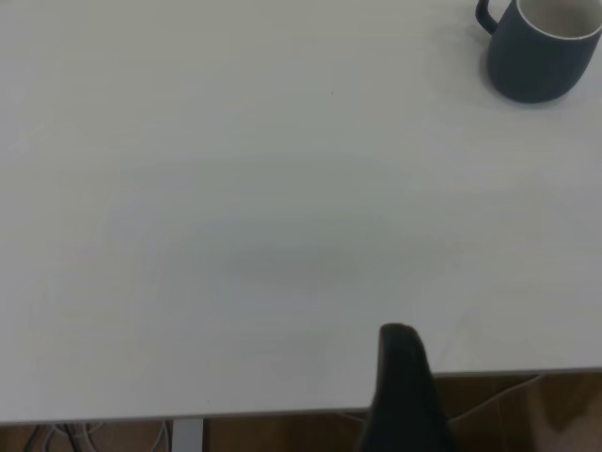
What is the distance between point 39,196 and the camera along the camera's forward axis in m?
0.520

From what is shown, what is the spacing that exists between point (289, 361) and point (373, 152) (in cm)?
21.3

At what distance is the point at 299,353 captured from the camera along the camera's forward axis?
46.3cm

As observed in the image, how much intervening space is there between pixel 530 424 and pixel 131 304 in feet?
3.562

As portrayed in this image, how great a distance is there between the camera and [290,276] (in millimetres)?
491

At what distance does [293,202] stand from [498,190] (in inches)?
7.36

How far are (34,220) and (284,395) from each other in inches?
10.54

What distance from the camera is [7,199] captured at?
20.41 inches

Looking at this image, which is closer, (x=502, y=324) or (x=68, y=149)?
(x=502, y=324)

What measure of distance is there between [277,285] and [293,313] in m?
0.028

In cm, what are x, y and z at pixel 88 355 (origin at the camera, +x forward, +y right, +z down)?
(46.1, -17.3, 9.7)

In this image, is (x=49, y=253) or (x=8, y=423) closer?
(x=8, y=423)

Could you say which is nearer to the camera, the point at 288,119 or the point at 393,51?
the point at 288,119

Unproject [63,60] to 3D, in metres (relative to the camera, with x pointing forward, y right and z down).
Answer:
(0.587, -0.246, -0.174)

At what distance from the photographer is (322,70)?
1.924 ft

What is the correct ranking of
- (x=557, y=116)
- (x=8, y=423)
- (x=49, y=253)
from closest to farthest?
(x=8, y=423)
(x=49, y=253)
(x=557, y=116)

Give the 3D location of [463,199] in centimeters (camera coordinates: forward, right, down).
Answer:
(52.5, 14.2, -3.1)

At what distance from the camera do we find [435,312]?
47.9 cm

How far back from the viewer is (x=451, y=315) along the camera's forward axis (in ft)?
1.568

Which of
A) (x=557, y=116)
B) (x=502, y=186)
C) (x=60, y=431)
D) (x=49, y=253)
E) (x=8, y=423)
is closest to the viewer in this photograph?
(x=8, y=423)

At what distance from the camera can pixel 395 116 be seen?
56.4 cm

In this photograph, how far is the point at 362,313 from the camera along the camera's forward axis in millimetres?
478

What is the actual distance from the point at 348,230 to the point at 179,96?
8.58 inches
